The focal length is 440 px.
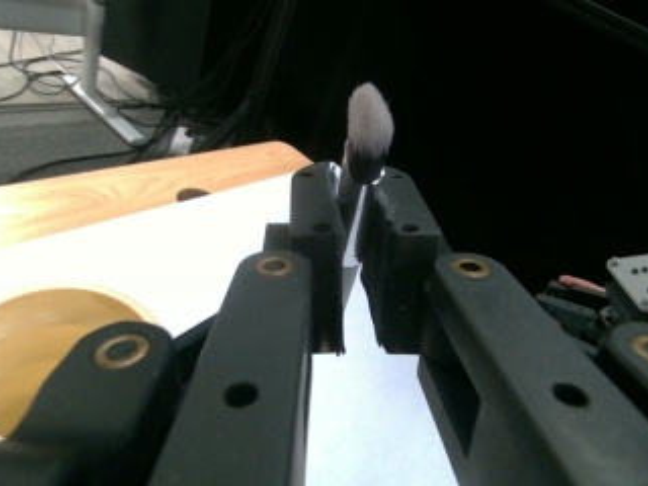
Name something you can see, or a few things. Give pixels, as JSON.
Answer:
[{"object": "soft-tufted brush", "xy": [369, 122]}]

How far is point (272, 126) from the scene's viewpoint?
169.2 cm

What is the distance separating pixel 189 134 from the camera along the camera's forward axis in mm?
1964

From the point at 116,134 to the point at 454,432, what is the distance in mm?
1971

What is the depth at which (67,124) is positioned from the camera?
1.701 m

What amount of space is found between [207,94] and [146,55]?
36.1cm

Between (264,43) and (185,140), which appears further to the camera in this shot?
(185,140)

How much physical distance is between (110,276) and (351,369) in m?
0.215

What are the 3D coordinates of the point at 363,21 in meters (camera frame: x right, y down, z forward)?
(0.129, -0.724, 1.430)

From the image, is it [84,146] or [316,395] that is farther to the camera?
[84,146]

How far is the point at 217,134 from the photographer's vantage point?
1.689 metres

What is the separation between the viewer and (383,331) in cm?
9.4

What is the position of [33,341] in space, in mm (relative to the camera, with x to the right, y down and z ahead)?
(-148, 50, 222)

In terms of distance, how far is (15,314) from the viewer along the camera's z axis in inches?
8.02

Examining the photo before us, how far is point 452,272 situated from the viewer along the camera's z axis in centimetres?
7.8

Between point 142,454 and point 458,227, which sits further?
point 458,227

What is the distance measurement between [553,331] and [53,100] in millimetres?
2163

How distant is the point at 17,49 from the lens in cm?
195.8
